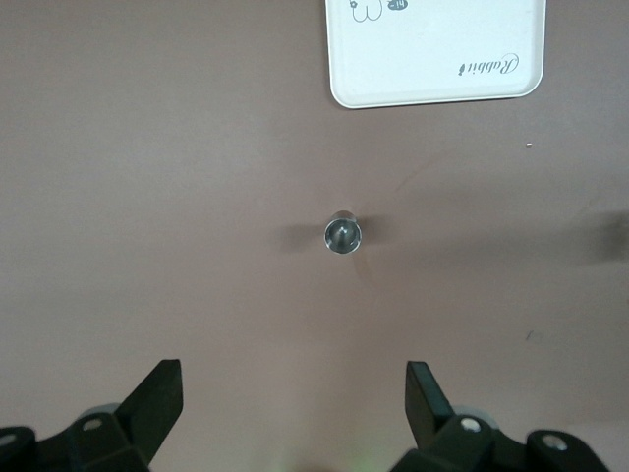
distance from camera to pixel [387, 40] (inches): 21.7
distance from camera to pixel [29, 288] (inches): 25.2
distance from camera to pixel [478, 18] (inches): 21.3
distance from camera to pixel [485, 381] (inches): 25.7
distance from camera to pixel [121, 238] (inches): 24.4
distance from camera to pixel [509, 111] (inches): 22.3
